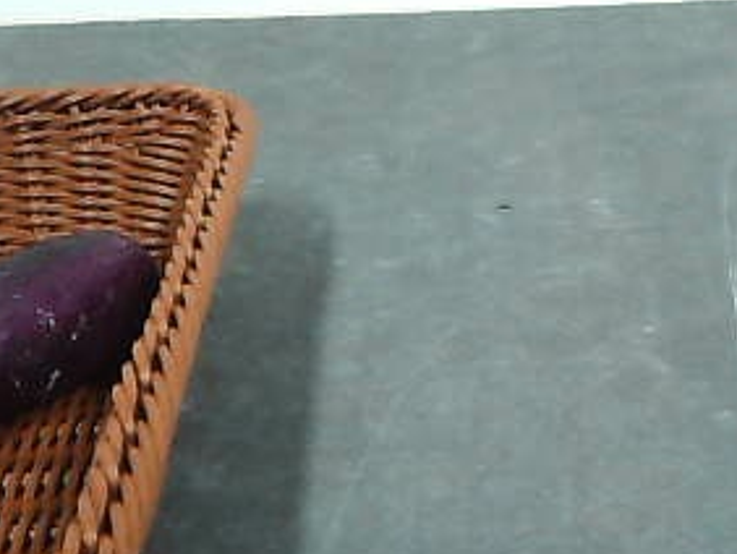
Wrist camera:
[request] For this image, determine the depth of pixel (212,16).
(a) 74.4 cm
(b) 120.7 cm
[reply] a
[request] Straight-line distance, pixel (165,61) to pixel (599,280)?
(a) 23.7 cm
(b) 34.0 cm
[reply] b
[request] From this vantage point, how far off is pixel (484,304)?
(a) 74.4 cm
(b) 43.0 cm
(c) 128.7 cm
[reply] b
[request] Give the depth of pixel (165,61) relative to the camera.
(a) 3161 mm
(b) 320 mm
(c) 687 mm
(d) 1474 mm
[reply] c
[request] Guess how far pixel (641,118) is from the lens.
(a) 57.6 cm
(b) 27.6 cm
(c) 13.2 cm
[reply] a
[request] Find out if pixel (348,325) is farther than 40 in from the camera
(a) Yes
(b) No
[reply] b
